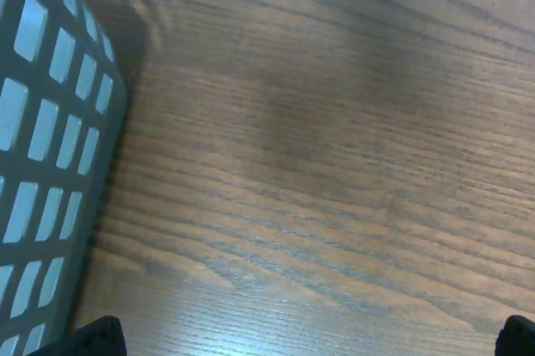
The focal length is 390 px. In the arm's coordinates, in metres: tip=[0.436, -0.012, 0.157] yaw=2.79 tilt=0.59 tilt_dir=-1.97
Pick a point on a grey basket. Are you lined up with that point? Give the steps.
Grey basket: at (25, 87)
Where the gripper would land: (299, 284)
Gap right in the image ≈ -0.108 m
Gap up in the image ≈ 0.083 m
Image right, in the arm's axes = (cos(yaw), sin(yaw)) = (cos(2.79), sin(2.79)) = (-0.939, 0.344)
Image up, in the arm's axes = (-sin(yaw), cos(yaw)) = (-0.344, -0.939)
Move = gap right * image right + gap up * image up = -0.108 * (-0.939, 0.344) + 0.083 * (-0.344, -0.939) = (0.073, -0.115) m
Target = tip + move = (0.436, -0.012) + (0.073, -0.115) = (0.509, -0.127) m
Length of the move = sqrt(0.073^2 + (-0.115)^2) = 0.136 m
Lined up (within 0.02 m)? 0.136 >= 0.02, so no
